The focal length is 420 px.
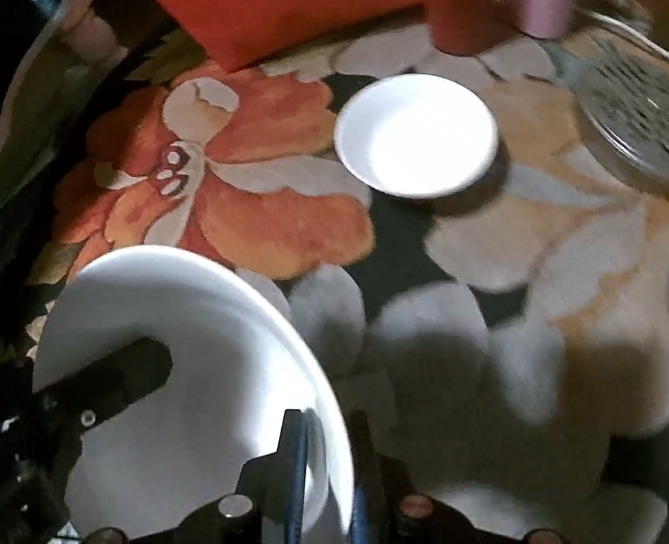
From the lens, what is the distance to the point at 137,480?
130 millimetres

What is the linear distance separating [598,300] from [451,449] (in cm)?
14.8

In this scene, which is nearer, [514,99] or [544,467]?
[544,467]

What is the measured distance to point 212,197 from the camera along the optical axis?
0.363 metres

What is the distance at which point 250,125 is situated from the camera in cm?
38.2

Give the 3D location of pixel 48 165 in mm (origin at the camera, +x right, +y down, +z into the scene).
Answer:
(-376, -156, 455)

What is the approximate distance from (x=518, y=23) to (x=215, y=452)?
0.447 meters

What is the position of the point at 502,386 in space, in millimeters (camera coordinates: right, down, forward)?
(111, 73, 253)

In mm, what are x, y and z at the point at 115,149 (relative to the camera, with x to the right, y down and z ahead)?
(-251, -150, 428)

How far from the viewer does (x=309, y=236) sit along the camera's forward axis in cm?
32.5

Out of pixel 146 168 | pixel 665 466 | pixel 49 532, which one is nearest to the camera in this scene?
pixel 49 532

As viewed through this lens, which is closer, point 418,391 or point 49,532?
point 49,532

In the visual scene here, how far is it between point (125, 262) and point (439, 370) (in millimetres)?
216

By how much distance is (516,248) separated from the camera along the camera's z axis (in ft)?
0.925

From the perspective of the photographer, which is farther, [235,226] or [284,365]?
[235,226]

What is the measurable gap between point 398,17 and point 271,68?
0.147 m

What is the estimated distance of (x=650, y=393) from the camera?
8.76 inches

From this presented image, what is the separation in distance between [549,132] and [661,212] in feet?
0.374

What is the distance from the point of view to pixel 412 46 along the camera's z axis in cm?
37.1

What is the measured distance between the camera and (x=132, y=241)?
0.373 metres

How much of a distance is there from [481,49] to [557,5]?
0.094 meters

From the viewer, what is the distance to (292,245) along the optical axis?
0.326m

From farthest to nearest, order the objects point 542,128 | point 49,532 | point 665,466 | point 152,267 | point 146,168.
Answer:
1. point 146,168
2. point 542,128
3. point 665,466
4. point 152,267
5. point 49,532
